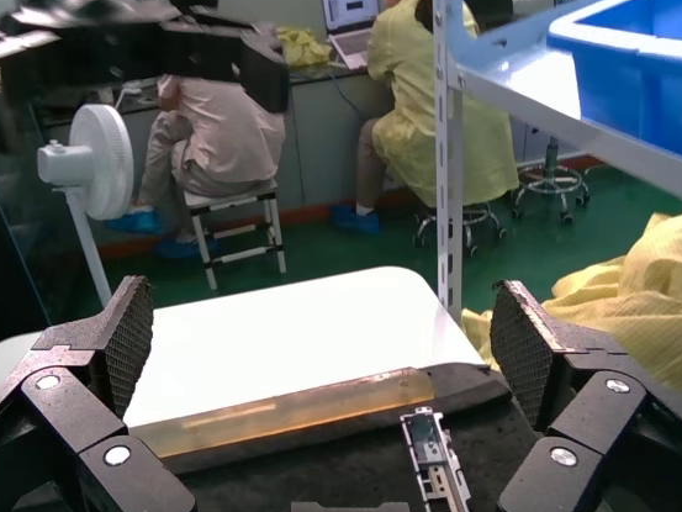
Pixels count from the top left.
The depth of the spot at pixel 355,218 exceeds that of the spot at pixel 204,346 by 2.01 meters.
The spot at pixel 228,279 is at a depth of 2.34 meters.
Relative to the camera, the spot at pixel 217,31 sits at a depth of 0.25 meters.
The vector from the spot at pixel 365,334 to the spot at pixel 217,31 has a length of 0.42 meters.
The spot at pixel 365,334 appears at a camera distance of 0.61 meters.
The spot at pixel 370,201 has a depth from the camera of 2.60 meters.
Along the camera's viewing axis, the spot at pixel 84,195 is 1.56 meters out.
